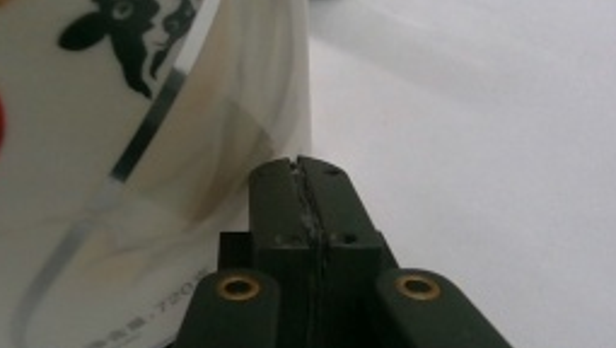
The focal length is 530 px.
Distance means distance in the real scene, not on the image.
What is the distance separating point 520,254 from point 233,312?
0.315 ft

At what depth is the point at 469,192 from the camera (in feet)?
0.481

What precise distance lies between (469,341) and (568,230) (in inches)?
3.62

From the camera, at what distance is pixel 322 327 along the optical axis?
0.259 ft

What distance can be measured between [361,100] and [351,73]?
0.010 meters

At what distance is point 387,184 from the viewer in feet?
0.484

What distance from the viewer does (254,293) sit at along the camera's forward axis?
0.070 metres

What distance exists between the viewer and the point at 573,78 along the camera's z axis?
0.165 metres

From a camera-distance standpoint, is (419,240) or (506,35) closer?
(419,240)

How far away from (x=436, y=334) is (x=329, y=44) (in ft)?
0.407

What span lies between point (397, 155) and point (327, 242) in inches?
3.10

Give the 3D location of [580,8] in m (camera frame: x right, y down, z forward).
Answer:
(0.087, -0.053, 0.179)

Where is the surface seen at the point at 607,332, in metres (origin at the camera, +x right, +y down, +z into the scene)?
(0.068, 0.037, 0.130)

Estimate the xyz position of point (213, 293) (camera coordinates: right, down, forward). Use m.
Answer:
(-0.013, 0.016, 0.069)

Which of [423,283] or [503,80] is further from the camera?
[503,80]

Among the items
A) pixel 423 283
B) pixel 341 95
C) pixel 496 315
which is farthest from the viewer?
pixel 341 95

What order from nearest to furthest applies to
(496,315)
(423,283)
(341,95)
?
(423,283)
(496,315)
(341,95)

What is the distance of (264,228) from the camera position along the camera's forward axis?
0.082 meters

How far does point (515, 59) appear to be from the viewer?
0.553ft

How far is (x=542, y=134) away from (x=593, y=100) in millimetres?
20

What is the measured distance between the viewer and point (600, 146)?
0.154 m

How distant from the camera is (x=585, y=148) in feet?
0.503

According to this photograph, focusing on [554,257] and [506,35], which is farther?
[506,35]
